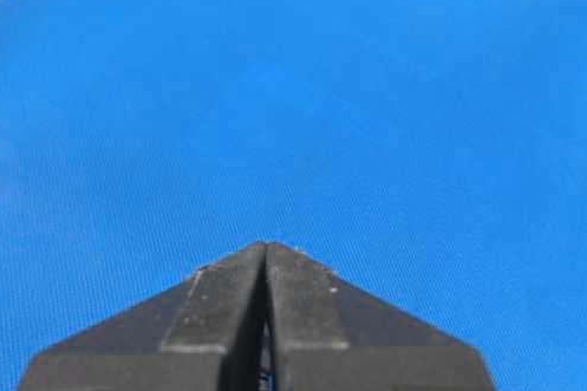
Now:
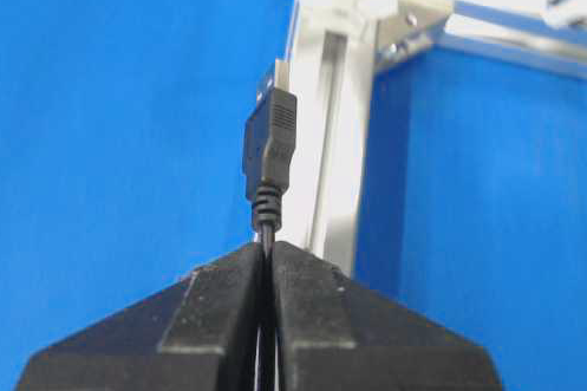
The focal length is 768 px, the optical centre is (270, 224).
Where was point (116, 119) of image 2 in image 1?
[507, 294]
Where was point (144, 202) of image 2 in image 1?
[533, 380]
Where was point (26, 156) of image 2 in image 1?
[427, 305]
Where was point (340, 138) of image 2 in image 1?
out of view
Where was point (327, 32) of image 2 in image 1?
out of view
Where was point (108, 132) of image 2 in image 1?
[499, 304]
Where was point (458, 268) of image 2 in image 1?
out of view
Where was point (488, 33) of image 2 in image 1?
out of view
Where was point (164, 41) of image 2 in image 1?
[549, 236]
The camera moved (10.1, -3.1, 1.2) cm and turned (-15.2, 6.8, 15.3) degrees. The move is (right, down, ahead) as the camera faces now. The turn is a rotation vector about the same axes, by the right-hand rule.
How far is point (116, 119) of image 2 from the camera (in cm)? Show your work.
Match in image 1: (507, 294)
Lens distortion: small
Corrected for the turn = (507, 294) rotated by (15.2, -6.8, -15.3) degrees = (397, 39)
Disparity in x = 397 − 116 = 281 px
Pixels from centre = 397 − 270 = 127 px
Depth = (focal length × move right − pixels from centre × move ahead) ÷ disparity = (768 × 10.1 − 127 × 1.2) ÷ 281 = (7756.8 − 152.4) ÷ 281 = 7604.4 ÷ 281 = 27.1 cm
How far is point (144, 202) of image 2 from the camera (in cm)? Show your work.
Match in image 1: (533, 380)
Lens distortion: small
Corrected for the turn = (533, 380) rotated by (15.2, -6.8, -15.3) degrees = (437, 115)
Disparity in x = 437 − 144 = 293 px
Pixels from centre = 437 − 270 = 167 px
Depth = (focal length × move right − pixels from centre × move ahead) ÷ disparity = (768 × 10.1 − 167 × 1.2) ÷ 293 = (7756.8 − 200.4) ÷ 293 = 7556.4 ÷ 293 = 25.8 cm
